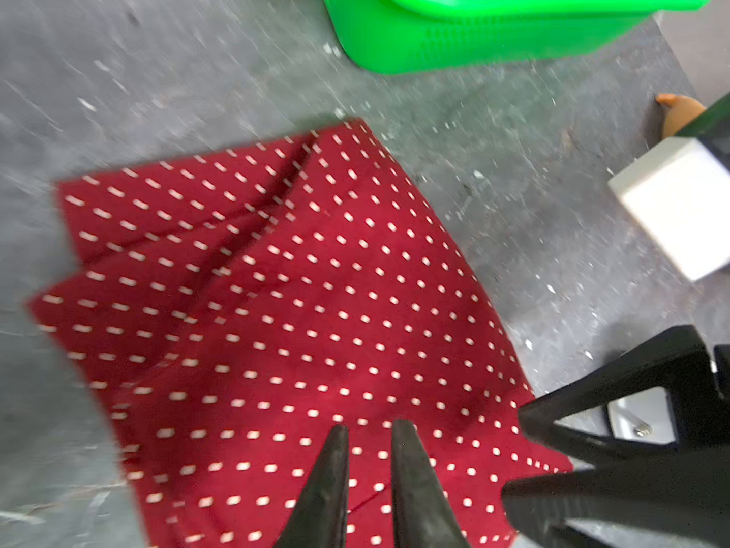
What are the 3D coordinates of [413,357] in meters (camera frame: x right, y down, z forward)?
(0.028, 0.044, 0.196)

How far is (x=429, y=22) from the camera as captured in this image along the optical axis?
0.20 m

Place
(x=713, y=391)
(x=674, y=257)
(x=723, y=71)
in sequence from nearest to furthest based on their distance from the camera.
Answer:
(x=674, y=257) < (x=713, y=391) < (x=723, y=71)

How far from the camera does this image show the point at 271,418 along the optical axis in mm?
164

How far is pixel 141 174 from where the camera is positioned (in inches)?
7.30

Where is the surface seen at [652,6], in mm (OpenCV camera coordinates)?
(222, -193, 248)

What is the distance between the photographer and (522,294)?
10.46 inches

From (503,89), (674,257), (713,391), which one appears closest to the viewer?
(674,257)

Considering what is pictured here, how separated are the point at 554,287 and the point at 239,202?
24.6 cm

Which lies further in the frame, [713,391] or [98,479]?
[98,479]

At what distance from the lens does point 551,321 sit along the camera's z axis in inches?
10.60

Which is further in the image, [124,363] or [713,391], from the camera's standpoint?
[124,363]

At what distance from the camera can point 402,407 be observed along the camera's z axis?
0.19 meters

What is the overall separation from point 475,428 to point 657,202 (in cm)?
14.5

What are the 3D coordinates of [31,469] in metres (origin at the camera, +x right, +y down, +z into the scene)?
(-0.149, 0.082, 0.160)

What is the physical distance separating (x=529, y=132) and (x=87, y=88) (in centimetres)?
33.6

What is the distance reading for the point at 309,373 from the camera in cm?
17.6

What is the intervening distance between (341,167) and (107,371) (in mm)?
153

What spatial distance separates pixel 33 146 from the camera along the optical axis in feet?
0.61

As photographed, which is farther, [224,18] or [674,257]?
[224,18]

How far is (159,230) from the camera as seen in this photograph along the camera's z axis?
18.4 cm

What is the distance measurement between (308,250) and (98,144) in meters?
0.13

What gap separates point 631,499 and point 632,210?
0.07 meters
